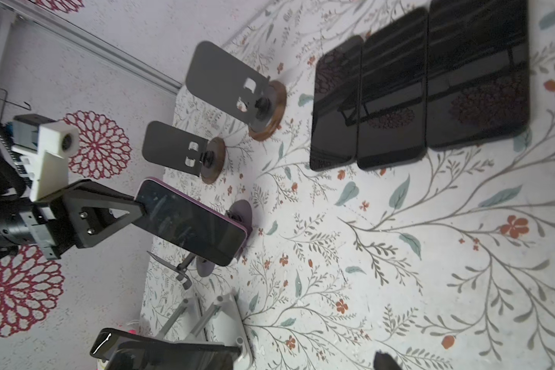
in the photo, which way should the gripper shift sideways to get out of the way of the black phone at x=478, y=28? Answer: left
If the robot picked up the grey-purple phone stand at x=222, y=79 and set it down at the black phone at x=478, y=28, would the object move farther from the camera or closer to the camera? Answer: closer
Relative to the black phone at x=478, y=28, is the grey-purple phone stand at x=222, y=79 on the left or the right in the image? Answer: left
